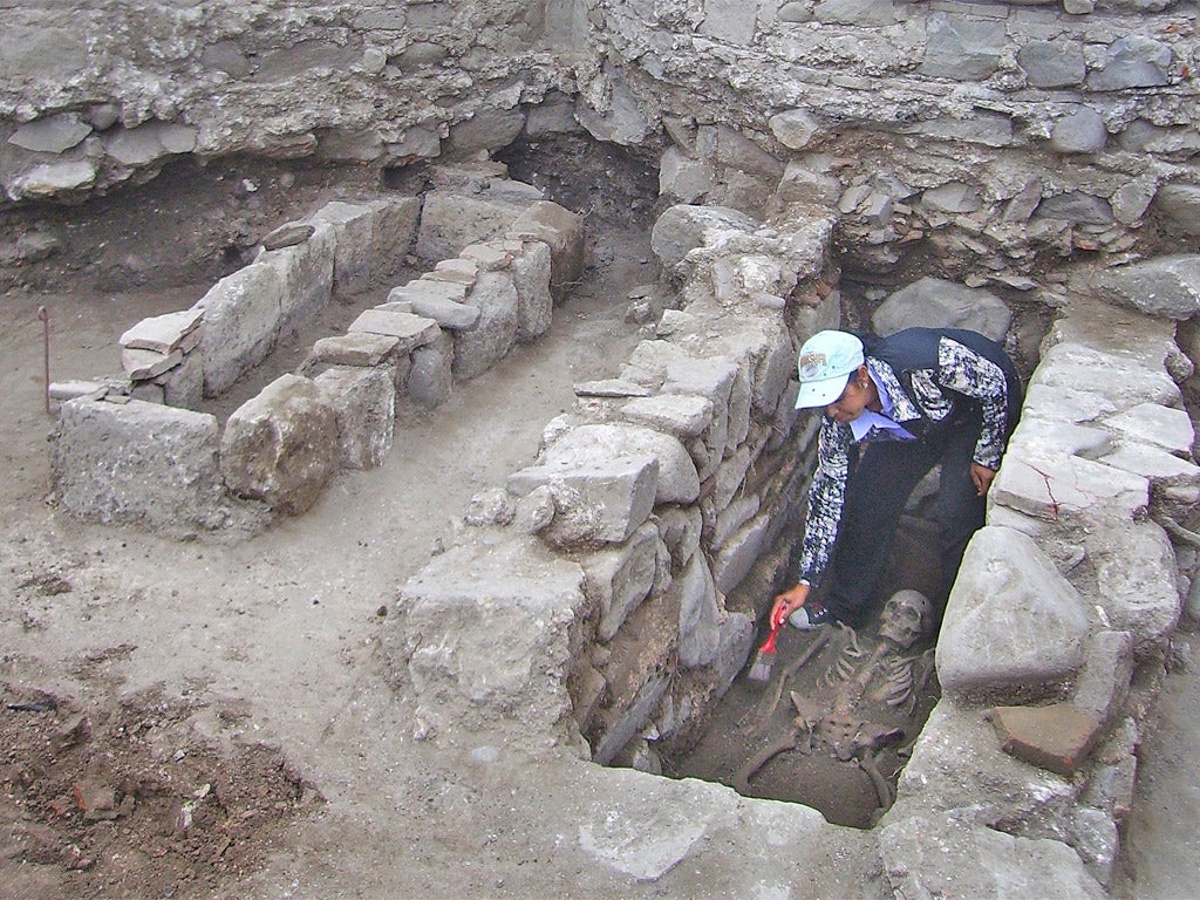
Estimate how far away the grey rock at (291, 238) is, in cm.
569.5
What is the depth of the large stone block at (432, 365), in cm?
525.0
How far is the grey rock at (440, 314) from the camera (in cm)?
539.1
